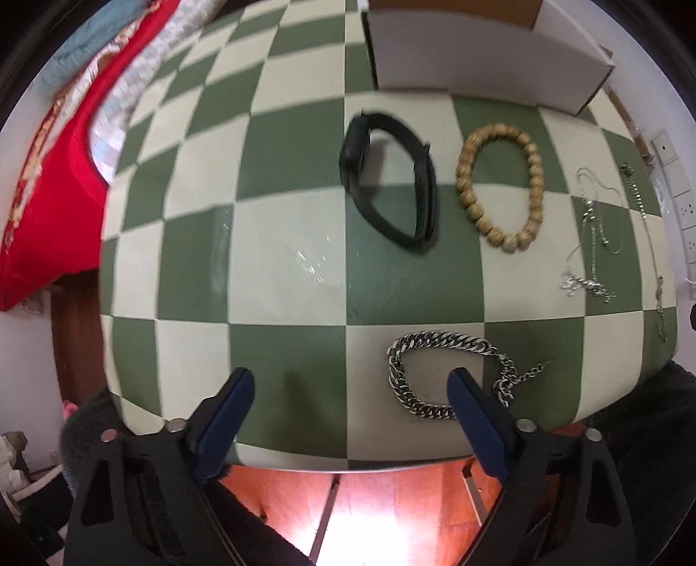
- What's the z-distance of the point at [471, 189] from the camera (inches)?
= 5.1
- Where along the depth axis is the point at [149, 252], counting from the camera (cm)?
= 17.2
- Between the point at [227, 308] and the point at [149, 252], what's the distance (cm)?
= 9.9
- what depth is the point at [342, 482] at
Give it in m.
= 0.561
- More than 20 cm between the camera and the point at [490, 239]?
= Nope
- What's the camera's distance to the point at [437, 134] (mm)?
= 140
